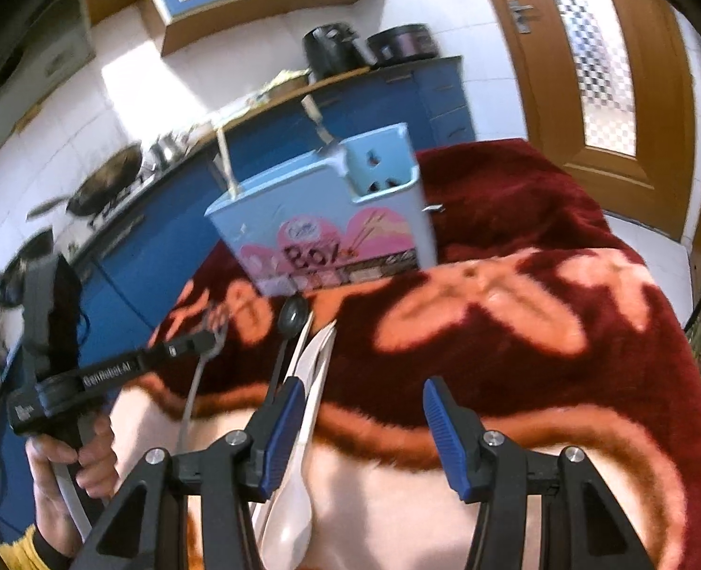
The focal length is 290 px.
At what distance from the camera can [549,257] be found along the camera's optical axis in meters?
0.179

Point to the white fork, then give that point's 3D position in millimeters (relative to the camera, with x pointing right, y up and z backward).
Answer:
[309, 361], at (-28, -51, -187)

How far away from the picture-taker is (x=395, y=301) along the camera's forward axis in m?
0.215

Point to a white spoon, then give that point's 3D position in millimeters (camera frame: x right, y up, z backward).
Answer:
(288,529), at (-35, -128, -110)

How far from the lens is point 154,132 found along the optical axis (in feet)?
2.742

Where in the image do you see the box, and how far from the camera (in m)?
(333, 222), 0.219 m

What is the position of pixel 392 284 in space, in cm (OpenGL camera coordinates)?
(3.4, 0.1, -23.1)

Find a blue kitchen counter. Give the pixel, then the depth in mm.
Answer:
(139, 246), 565 mm

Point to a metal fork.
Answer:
(194,385)

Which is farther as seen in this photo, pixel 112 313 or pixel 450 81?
pixel 450 81

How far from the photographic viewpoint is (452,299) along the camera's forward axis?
0.194m

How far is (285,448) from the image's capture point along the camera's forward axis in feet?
0.272

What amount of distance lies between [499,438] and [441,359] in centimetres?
9.3

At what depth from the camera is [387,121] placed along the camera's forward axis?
0.918 meters

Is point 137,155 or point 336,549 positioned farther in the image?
point 137,155

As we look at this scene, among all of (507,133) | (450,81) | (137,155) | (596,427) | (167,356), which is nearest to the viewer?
(596,427)

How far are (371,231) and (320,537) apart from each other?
20.6 cm

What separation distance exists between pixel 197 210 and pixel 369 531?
28.96 inches

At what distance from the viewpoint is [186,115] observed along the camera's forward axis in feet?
2.932

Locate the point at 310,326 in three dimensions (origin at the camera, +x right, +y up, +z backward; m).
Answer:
(-0.032, -0.033, -0.229)

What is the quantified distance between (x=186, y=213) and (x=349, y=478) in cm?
70.3

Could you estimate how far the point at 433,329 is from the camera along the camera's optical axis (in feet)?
0.595
